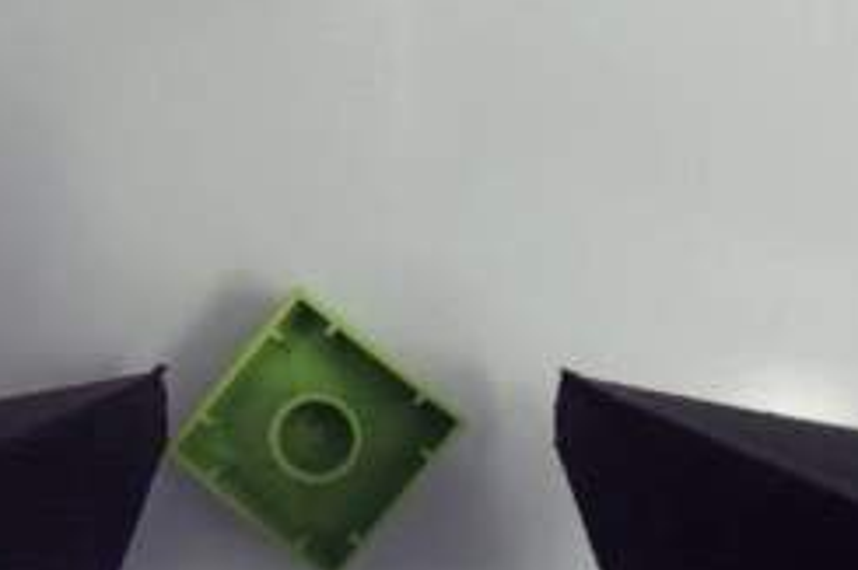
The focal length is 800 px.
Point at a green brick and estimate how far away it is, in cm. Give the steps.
Pixel: (313, 438)
Endpoints: (229, 368), (398, 504)
Span in pixels = sqrt((398 - 229)^2 + (504 - 368)^2) = 217 px
True span: about 3.2 cm
Distance from the camera = focal length * true span / span in pixels = 800 * 3.2 / 217 = 11.8 cm
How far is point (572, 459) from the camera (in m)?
0.10
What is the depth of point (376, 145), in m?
0.14
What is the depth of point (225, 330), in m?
0.14
